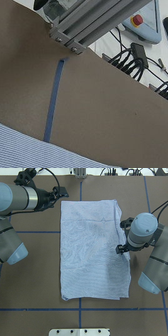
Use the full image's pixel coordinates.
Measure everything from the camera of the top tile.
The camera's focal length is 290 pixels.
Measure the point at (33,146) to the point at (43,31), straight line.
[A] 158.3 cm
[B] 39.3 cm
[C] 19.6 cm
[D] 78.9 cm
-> C
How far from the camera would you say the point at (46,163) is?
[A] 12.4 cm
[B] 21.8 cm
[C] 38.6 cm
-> C
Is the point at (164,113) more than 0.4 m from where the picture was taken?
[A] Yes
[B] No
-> A
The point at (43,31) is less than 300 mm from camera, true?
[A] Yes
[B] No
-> B
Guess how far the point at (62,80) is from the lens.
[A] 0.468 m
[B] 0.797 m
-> A
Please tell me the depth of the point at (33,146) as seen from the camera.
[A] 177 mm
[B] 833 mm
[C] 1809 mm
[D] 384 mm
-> D
